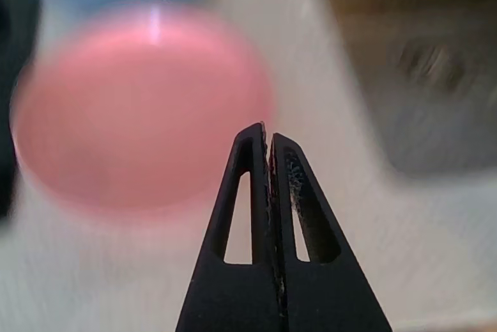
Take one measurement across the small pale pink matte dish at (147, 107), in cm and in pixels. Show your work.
True span ≈ 21.0 cm
Opposite edges: (13, 137), (269, 80)
Span in the image = sqrt((269 - 13)^2 + (137 - 80)^2) = 262 px
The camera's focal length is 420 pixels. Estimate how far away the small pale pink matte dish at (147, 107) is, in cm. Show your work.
Distance from the camera = focal length * true span / span in the image = 420 * 21.0 / 262 = 33.7 cm
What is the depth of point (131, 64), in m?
0.392
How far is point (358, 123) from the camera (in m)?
0.354
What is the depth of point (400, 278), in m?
0.294
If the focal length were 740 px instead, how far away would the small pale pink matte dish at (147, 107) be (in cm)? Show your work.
Distance from the camera = focal length * true span / span in the image = 740 * 21.0 / 262 = 59.3 cm
